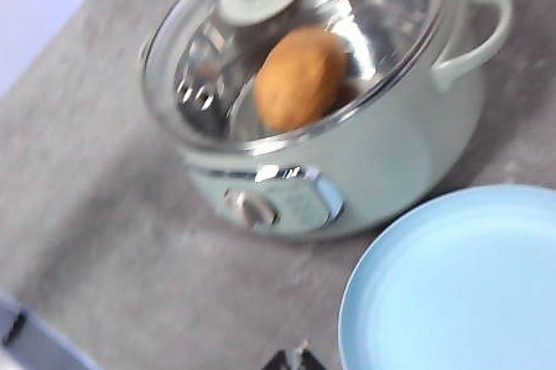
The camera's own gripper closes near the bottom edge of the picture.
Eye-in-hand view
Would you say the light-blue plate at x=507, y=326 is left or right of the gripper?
Right
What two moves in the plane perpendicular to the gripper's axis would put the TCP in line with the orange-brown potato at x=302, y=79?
8 mm right, 44 mm up
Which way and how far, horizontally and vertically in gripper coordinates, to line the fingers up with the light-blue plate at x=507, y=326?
142 mm right, 105 mm down
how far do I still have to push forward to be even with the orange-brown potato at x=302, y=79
~332 mm
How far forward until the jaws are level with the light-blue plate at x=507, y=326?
~214 mm
